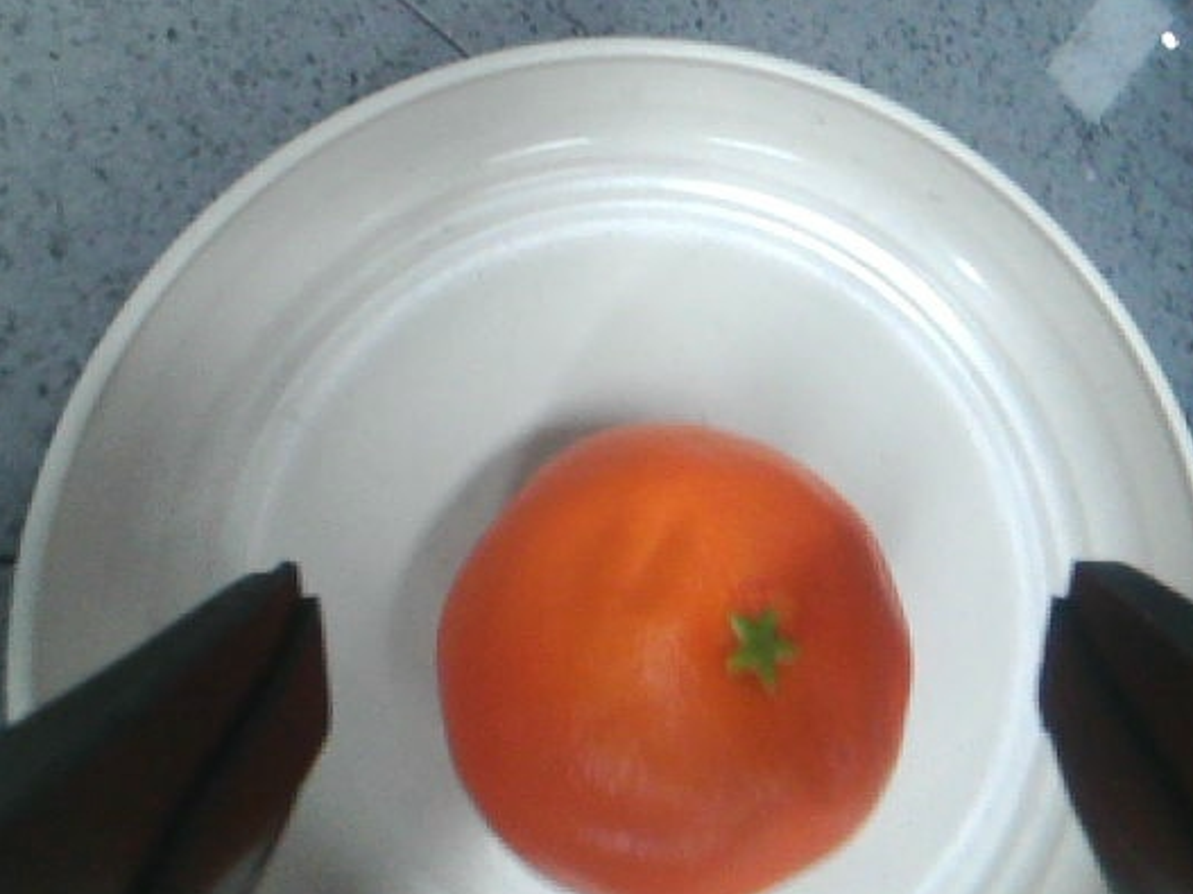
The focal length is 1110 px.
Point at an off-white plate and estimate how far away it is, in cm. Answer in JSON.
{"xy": [535, 247], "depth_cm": 20.8}
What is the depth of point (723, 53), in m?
0.197
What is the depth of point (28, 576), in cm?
16.3
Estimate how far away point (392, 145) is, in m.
0.184
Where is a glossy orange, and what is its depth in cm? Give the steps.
Location: (675, 646)
Edge pixels: (527, 860), (826, 487)
Apparent span = √((826 - 527)² + (860 - 487)²) = 478 px
Actual span ≈ 6.6 cm
Depth = focal length × actual span / apparent span = 1110 × 6.6 / 478 = 15.3 cm
